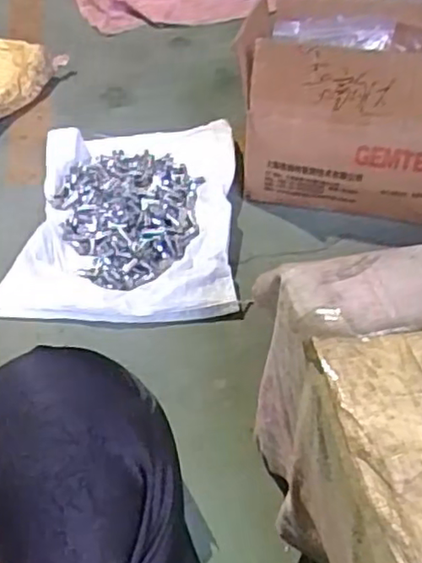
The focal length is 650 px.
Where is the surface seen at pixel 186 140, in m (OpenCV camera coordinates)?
(-0.052, -0.285, 1.387)

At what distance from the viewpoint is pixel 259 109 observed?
110.7 cm

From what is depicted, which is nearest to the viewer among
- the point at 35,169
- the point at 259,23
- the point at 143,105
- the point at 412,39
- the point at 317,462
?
the point at 317,462

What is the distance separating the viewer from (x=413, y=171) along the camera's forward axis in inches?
42.05

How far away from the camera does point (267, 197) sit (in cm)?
119.5

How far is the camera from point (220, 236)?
1076 millimetres

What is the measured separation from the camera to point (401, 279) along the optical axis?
1.868 ft

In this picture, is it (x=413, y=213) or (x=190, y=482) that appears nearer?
(x=190, y=482)

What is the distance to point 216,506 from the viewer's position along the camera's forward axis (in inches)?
29.32

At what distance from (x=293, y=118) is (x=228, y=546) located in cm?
68.9

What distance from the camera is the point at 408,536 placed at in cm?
37.9

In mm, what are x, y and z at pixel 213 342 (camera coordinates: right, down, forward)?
(4, 91, 958)

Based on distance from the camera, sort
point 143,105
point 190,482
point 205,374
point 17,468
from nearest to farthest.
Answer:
point 17,468 → point 190,482 → point 205,374 → point 143,105

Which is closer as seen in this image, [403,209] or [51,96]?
[403,209]

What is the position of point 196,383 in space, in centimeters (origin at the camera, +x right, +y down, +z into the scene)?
(-2.1, 14.4, 90.0)

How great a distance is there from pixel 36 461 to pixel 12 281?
782mm

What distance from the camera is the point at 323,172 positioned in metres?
1.117

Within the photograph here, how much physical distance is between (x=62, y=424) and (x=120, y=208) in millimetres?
852

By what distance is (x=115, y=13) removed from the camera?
1956 mm

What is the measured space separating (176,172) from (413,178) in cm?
42.2

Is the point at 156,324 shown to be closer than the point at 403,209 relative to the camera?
Yes

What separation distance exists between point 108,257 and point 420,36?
2.126 feet

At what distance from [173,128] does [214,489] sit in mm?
840
